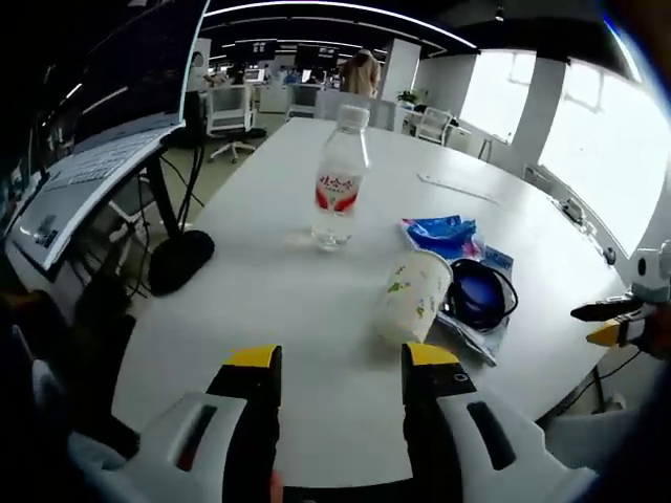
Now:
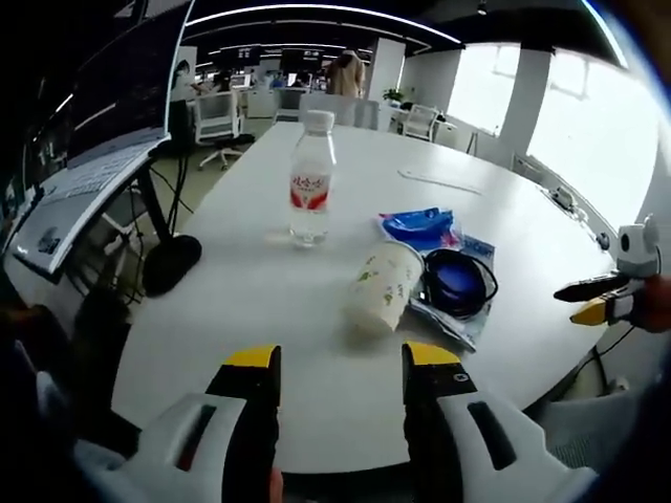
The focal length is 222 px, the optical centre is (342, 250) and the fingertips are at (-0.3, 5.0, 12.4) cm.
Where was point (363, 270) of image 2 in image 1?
[392, 280]
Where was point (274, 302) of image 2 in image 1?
[293, 308]
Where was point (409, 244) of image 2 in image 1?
[438, 254]
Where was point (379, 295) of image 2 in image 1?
[412, 308]
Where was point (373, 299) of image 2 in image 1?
[405, 312]
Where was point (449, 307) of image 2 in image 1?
[471, 319]
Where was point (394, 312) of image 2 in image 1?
[424, 326]
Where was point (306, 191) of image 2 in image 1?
[334, 191]
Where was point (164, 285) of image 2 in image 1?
[172, 284]
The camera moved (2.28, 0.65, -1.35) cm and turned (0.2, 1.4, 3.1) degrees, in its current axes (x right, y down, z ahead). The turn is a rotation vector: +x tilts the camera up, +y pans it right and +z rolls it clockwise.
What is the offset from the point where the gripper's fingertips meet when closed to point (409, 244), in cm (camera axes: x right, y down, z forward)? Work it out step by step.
Same point in image 1: (438, 254)
Lens distortion: too large to triangulate
Depth by eye ≈ 31.0 cm
Right of the camera ≈ 9.6 cm
Down from the camera ≈ -0.8 cm
Offset = (right, down, depth) − fingertips = (9.6, -0.8, 31.0) − (-0.3, 5.0, 12.4) = (9.9, -5.8, 18.6) cm
Between the fingers? no
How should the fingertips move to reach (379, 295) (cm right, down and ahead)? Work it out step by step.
Same point in image 1: (412, 308)
Lens distortion: too large to triangulate
Depth by eye ≈ 18.7 cm
Right of the camera = (x − centre x) × depth / focal length = (379 − 342) × 18.7 / 222 = 3.1 cm
Down from the camera = (y − centre y) × depth / focal length = (295 − 250) × 18.7 / 222 = 3.8 cm
Offset = (right, down, depth) − fingertips = (3.1, 3.8, 18.7) − (-0.3, 5.0, 12.4) = (3.4, -1.2, 6.3) cm
Between the fingers? no
